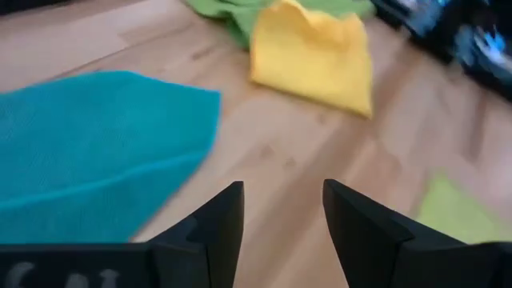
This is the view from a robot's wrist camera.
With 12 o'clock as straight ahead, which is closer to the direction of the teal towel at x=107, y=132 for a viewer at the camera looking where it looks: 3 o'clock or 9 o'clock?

9 o'clock.

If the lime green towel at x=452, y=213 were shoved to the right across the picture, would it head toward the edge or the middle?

The edge.

